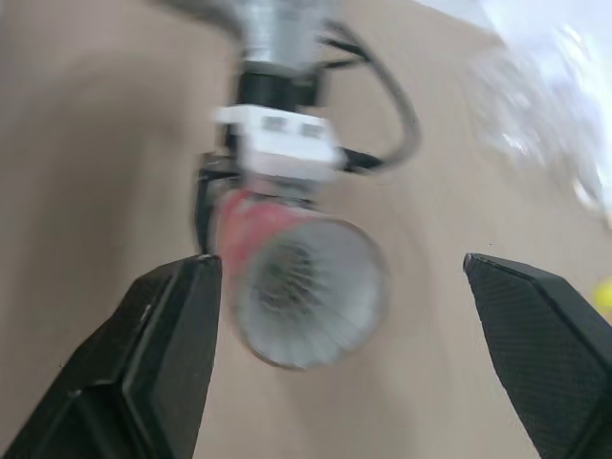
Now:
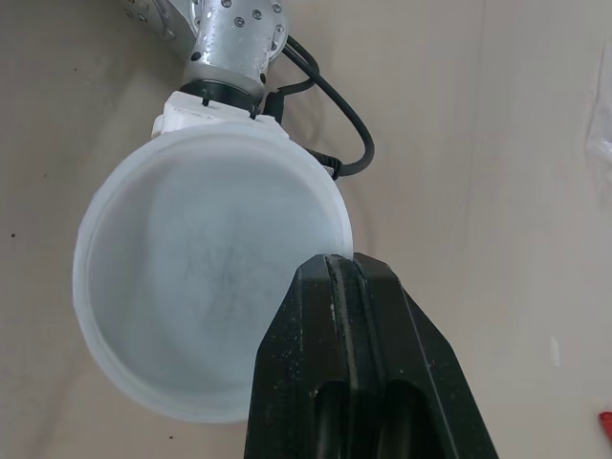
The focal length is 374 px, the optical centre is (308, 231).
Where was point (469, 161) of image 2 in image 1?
[402, 173]
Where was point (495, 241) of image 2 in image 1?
[447, 227]
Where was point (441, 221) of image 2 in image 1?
[401, 223]
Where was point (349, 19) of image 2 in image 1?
hidden
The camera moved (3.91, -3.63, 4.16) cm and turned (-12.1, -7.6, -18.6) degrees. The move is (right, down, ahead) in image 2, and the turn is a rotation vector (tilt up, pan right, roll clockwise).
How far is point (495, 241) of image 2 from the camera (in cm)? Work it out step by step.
Match in image 1: (447, 227)
Lens distortion: small
Corrected for the turn = (447, 227) rotated by (12.1, 7.6, 18.6) degrees = (515, 202)
Disparity in y = 202 - 241 = -39 px
Pixels from centre = 202 - 231 = -29 px
Depth = (focal length · move down - pixels from centre · move ahead) / disparity = (374 · (-3.63) - (-29) · 4.16) / (-39) = (-1357.62 - (-120.64)) / (-39) = -1236.98 / (-39) = 31.7 cm
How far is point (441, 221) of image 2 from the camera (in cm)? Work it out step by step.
Match in image 1: (401, 223)
Lens distortion: small
Corrected for the turn = (401, 223) rotated by (12.1, 7.6, 18.6) degrees = (468, 183)
Disparity in y = 183 - 221 = -38 px
Pixels from centre = 183 - 231 = -48 px
Depth = (focal length · move down - pixels from centre · move ahead) / disparity = (374 · (-3.63) - (-48) · 4.16) / (-38) = (-1357.62 - (-199.68)) / (-38) = -1157.94 / (-38) = 30.5 cm
